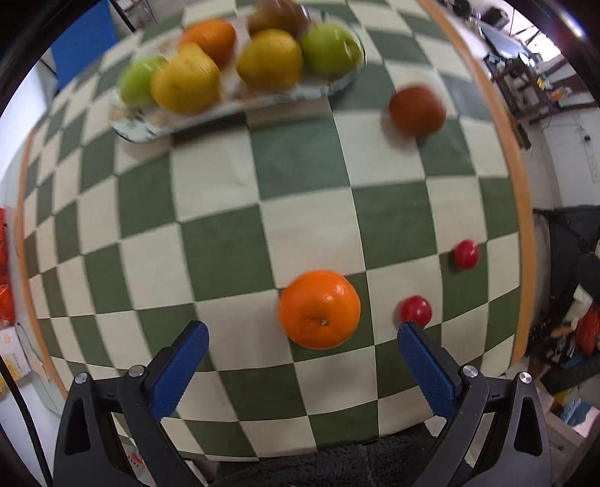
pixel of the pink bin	not in view
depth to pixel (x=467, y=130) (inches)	7
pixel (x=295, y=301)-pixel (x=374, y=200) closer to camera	pixel (x=295, y=301)
